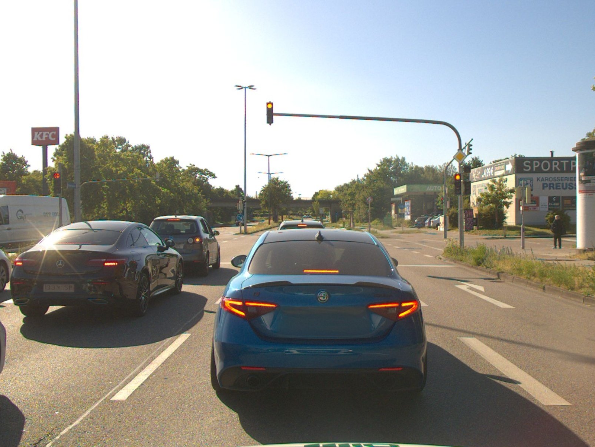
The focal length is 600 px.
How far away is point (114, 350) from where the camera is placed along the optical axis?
277 inches

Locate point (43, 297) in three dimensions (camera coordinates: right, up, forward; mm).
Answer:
(-3526, -970, 8488)

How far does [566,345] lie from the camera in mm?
7475

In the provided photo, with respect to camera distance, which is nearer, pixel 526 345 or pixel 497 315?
pixel 526 345

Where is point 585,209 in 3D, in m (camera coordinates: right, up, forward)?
(10.90, 0.52, 22.32)

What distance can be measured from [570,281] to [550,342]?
594 cm

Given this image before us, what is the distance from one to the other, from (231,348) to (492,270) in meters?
14.5

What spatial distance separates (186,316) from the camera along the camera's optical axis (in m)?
9.64

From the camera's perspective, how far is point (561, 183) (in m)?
54.8

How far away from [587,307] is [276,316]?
8.51 m

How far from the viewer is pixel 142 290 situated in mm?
9514

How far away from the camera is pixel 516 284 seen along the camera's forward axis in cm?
1499

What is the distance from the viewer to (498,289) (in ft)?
45.3

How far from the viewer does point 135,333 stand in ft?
26.9

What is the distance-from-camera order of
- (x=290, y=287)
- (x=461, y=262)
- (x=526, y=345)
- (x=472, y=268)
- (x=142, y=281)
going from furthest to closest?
(x=461, y=262)
(x=472, y=268)
(x=142, y=281)
(x=526, y=345)
(x=290, y=287)

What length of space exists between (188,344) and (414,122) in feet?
62.1

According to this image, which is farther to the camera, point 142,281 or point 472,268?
point 472,268

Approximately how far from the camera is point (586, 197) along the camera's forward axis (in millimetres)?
22258

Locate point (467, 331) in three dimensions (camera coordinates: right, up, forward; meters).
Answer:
(2.40, -1.45, 8.43)

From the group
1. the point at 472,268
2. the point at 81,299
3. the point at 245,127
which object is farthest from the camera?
the point at 245,127

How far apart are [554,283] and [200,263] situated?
8.79 meters

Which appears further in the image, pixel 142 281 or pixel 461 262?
pixel 461 262

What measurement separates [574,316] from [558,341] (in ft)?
7.95
